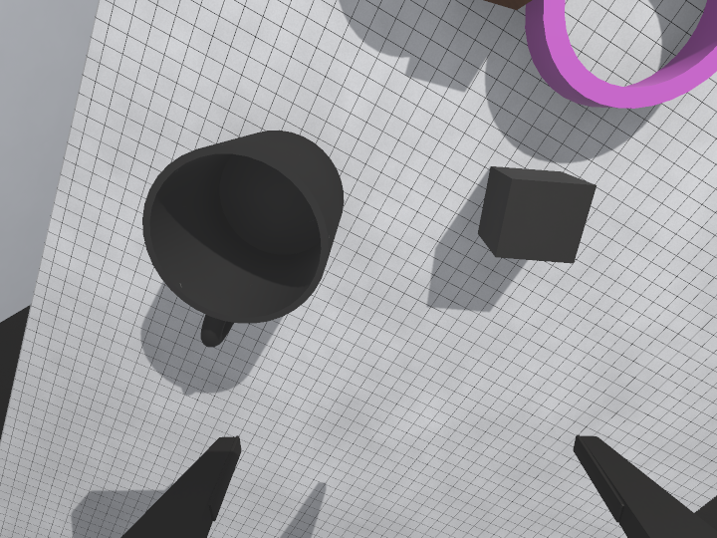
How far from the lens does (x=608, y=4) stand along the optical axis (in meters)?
0.195

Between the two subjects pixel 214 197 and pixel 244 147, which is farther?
pixel 214 197

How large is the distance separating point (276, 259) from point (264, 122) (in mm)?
77

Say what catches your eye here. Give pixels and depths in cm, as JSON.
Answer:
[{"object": "mug", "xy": [244, 227], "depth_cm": 24.3}, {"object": "block", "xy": [535, 214], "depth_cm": 19.6}]

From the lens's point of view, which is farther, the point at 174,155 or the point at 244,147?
the point at 174,155

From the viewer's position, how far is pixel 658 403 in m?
0.283

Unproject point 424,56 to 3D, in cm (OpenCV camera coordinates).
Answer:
(3.4, -10.9, 20.7)

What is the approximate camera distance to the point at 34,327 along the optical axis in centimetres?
28.1

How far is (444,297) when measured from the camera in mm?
259

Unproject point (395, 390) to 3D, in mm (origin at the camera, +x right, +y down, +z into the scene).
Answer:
(27, 86, 289)

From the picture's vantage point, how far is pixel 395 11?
0.657 ft

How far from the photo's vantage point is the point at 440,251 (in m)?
0.247

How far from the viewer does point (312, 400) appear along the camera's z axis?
0.295 meters

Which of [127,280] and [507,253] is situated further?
[127,280]

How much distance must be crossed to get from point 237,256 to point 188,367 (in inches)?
4.42

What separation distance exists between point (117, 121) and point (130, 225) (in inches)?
2.39

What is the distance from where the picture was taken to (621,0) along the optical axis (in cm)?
19.5

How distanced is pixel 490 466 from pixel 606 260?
178 millimetres
